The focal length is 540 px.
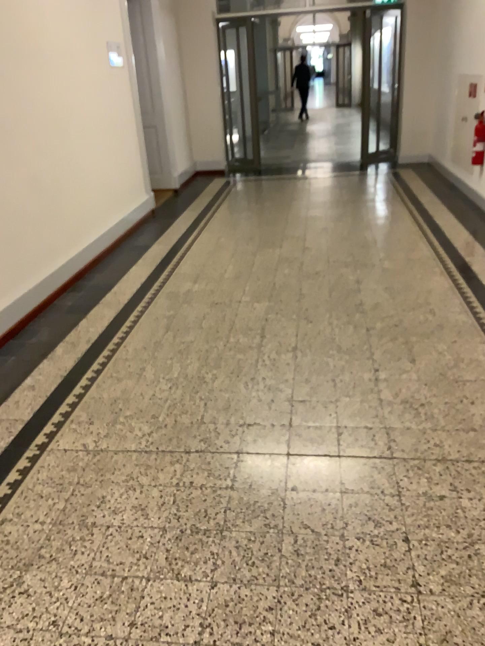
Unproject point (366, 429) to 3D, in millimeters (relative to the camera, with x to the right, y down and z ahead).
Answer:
(519, 457, 2285)

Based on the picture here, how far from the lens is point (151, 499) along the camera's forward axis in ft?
6.51

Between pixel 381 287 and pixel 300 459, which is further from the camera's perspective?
pixel 381 287

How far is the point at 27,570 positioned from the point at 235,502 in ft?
2.33

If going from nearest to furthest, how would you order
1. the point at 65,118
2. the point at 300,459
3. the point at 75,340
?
the point at 300,459, the point at 75,340, the point at 65,118

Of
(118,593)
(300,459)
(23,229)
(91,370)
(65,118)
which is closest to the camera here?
(118,593)

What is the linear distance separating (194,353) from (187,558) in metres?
1.41

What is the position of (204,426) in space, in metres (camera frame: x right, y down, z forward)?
(-0.17, 0.46, 2.38)

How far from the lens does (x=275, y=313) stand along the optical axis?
3.46 meters

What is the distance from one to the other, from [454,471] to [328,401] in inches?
25.7

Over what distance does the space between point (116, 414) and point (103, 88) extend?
3.57 m

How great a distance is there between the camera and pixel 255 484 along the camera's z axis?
2.02 m

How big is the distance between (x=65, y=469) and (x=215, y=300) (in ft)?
5.87

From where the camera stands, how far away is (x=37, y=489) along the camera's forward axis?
207cm

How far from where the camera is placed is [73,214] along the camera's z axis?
166 inches

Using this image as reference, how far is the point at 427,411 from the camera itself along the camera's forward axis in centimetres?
237

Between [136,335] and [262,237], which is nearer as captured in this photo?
[136,335]

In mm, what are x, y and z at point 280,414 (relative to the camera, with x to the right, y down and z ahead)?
(166, 417, 2424)

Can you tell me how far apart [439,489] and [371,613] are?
58cm

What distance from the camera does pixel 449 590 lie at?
1.57 meters

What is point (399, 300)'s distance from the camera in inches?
139

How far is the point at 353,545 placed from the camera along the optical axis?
5.68 ft

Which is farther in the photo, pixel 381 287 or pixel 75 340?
pixel 381 287
